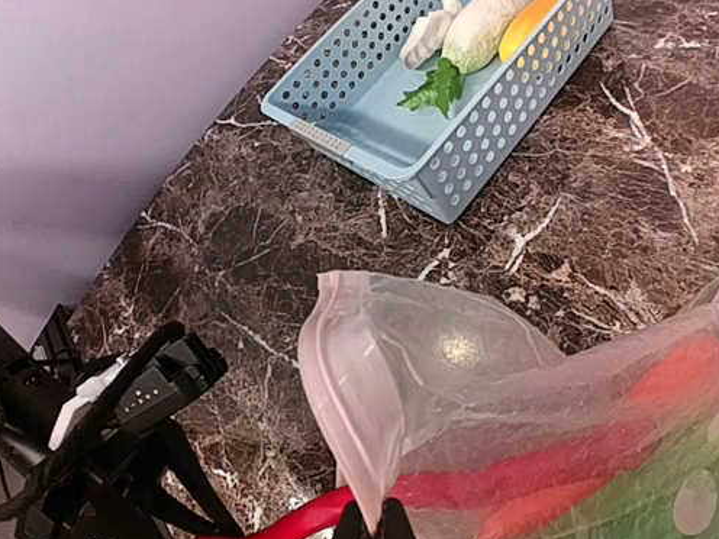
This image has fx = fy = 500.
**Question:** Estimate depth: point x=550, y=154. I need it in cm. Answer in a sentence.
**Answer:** I'd say 36.4 cm.

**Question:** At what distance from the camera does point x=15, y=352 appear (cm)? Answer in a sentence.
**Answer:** That's 22.7 cm.

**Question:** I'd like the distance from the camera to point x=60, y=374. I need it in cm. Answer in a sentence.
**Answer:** The camera is 54.6 cm from point x=60, y=374.

